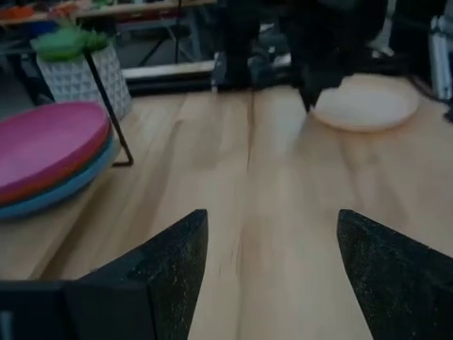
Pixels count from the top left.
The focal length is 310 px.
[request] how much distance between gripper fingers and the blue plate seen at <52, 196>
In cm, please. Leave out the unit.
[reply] 31.0
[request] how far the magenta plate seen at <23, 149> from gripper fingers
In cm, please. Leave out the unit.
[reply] 42.3
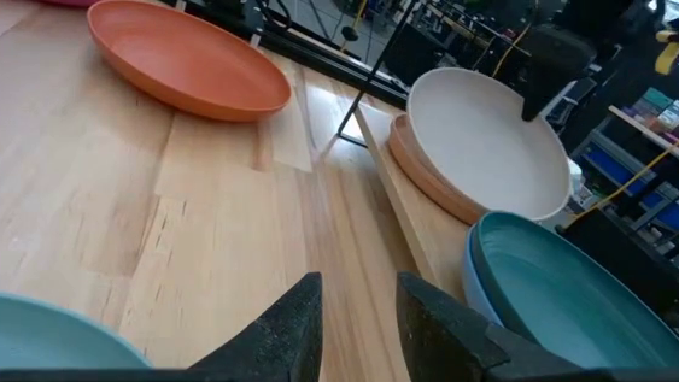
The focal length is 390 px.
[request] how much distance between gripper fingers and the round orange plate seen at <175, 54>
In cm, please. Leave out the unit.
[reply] 39.1
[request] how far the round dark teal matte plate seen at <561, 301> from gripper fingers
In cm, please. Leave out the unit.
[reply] 28.3
